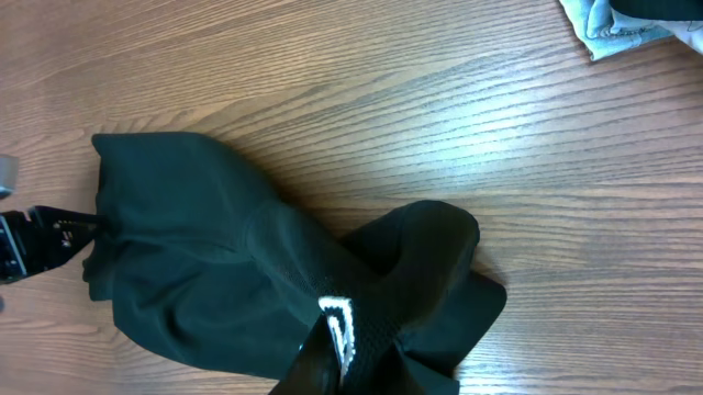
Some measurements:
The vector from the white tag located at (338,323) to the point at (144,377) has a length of 54.2cm.
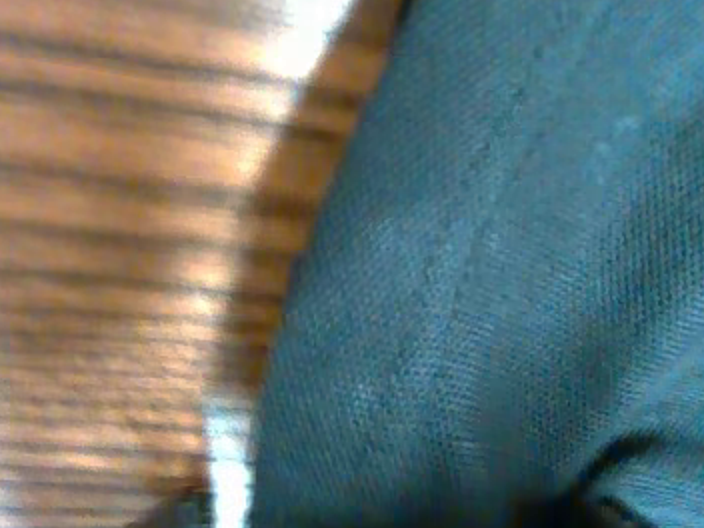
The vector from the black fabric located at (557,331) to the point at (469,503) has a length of 2.7cm.
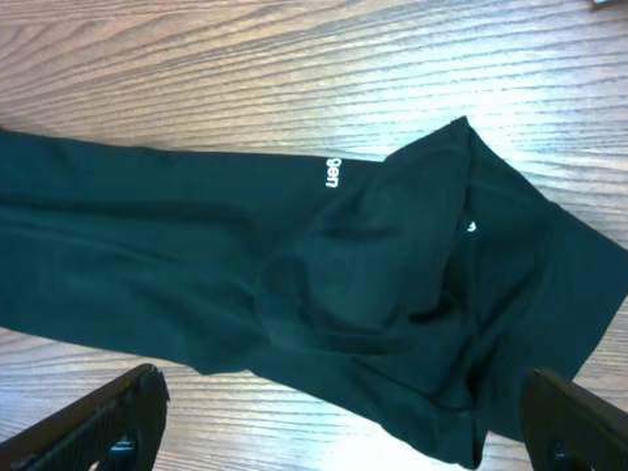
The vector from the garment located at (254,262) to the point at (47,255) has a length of 22.6cm.
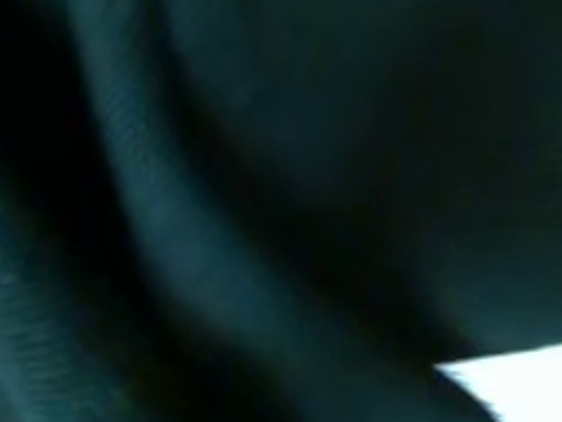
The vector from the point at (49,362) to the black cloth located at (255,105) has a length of 4.0cm.
